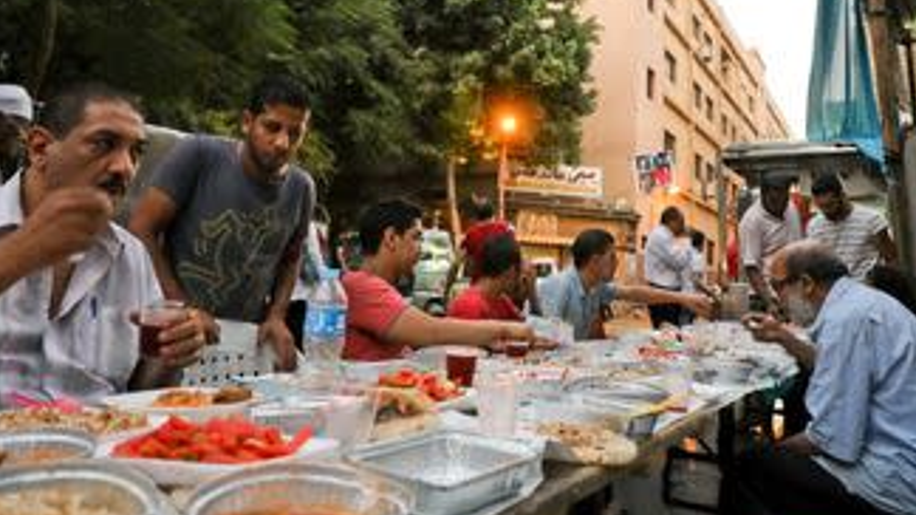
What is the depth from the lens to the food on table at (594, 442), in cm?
200.7
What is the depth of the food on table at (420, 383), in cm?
260.5
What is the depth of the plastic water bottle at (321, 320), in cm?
286.9
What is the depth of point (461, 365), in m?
2.912
